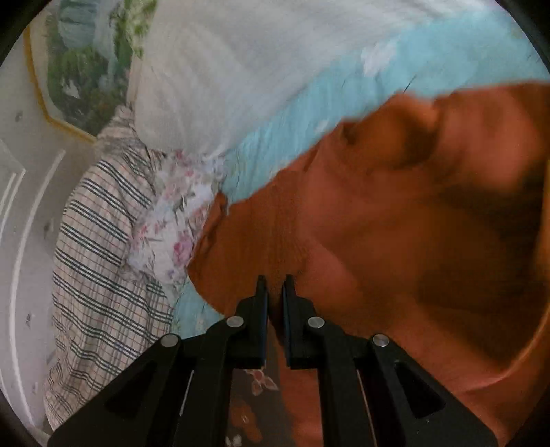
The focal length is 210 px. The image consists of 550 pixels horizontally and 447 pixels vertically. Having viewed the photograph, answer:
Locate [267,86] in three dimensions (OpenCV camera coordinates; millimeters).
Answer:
(-10, -257, 327)

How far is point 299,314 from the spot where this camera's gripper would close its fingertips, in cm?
4.2

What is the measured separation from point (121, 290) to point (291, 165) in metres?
0.586

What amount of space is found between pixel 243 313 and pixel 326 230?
14.6 cm

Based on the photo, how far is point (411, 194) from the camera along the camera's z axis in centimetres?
15.0

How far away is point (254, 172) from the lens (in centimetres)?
39.2

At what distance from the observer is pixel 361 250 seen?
176 millimetres

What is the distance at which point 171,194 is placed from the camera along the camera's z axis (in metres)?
0.566

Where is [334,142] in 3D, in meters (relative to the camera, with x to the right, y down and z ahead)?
(0.070, -0.095, 0.217)

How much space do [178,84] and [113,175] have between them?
38.3cm

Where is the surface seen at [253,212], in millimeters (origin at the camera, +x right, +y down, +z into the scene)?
(-29, -22, 321)

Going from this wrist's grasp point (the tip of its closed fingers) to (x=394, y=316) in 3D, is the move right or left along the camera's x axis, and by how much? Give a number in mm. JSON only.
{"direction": "right", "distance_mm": 91}

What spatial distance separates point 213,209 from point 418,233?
41.6 centimetres

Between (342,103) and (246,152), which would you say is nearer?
(342,103)

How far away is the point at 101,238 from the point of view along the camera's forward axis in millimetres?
476

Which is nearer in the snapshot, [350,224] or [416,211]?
[416,211]

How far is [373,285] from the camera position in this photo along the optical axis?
6.09 inches

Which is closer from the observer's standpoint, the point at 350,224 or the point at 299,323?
the point at 299,323

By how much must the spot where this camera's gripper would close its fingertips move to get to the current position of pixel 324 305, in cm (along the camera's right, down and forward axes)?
(4.6, 3.5, 4.9)

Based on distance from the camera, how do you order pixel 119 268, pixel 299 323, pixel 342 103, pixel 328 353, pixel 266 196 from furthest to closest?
pixel 119 268 → pixel 266 196 → pixel 342 103 → pixel 299 323 → pixel 328 353

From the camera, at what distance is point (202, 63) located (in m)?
0.288

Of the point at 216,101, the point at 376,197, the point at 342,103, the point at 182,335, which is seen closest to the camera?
the point at 376,197

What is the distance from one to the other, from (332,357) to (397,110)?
0.194 meters

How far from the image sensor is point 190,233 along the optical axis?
54.2 cm

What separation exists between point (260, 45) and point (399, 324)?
1.307 feet

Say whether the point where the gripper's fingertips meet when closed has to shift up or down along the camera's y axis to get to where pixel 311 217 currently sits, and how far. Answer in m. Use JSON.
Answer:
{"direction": "up", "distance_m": 0.047}

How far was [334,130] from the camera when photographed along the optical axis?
22.2 centimetres
